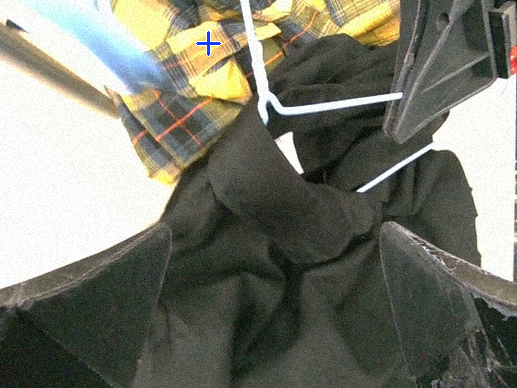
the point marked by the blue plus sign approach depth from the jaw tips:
246mm
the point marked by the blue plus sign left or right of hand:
Left
